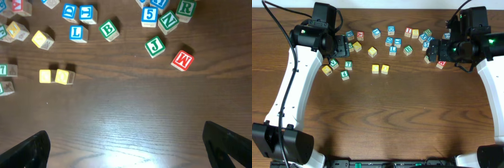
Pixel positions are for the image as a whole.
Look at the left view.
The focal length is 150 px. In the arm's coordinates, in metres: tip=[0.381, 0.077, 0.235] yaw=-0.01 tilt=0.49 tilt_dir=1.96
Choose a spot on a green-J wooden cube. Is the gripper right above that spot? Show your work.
Green-J wooden cube: pixel (155, 46)
Where the gripper would land: (143, 101)
Gap right in the picture ≈ 0.024 m
Gap up in the picture ≈ 0.111 m
Picture right, in the arm's axes = (cos(yaw), sin(yaw)) = (cos(-0.01), sin(-0.01)) = (1.000, -0.010)
Picture up, in the arm's axes = (-sin(yaw), cos(yaw)) = (0.010, 1.000)
Move = gap right × picture right + gap up × picture up = 0.024 × (1.000, -0.010) + 0.111 × (0.010, 1.000) = (0.025, 0.111) m
Goal = tip + move = (0.381, 0.077) + (0.025, 0.111) = (0.406, 0.188) m
Length of the move = √(0.025² + 0.111²) = 0.114 m
Lined up (within 0.02 m)? 0.114 ≥ 0.02, so no
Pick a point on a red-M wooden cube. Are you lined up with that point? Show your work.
Red-M wooden cube: pixel (181, 59)
Where the gripper would land: (143, 101)
Gap right in the picture ≈ 0.073 m
Gap up in the picture ≈ 0.084 m
Picture right, in the arm's axes = (cos(yaw), sin(yaw)) = (cos(-0.01), sin(-0.01)) = (1.000, -0.010)
Picture up, in the arm's axes = (-sin(yaw), cos(yaw)) = (0.010, 1.000)
Move = gap right × picture right + gap up × picture up = 0.073 × (1.000, -0.010) + 0.084 × (0.010, 1.000) = (0.074, 0.083) m
Goal = tip + move = (0.381, 0.077) + (0.074, 0.083) = (0.455, 0.160) m
Length of the move = √(0.074² + 0.083²) = 0.111 m
Lined up (within 0.02 m)? 0.111 ≥ 0.02, so no
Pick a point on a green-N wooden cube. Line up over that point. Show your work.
Green-N wooden cube: pixel (167, 21)
Where the gripper would land: (143, 101)
Gap right in the picture ≈ 0.047 m
Gap up in the picture ≈ 0.158 m
Picture right, in the arm's axes = (cos(yaw), sin(yaw)) = (cos(-0.01), sin(-0.01)) = (1.000, -0.010)
Picture up, in the arm's axes = (-sin(yaw), cos(yaw)) = (0.010, 1.000)
Move = gap right × picture right + gap up × picture up = 0.047 × (1.000, -0.010) + 0.158 × (0.010, 1.000) = (0.049, 0.158) m
Goal = tip + move = (0.381, 0.077) + (0.049, 0.158) = (0.430, 0.235) m
Length of the move = √(0.049² + 0.158²) = 0.165 m
Already lined up (within 0.02 m)? 0.165 ≥ 0.02, so no
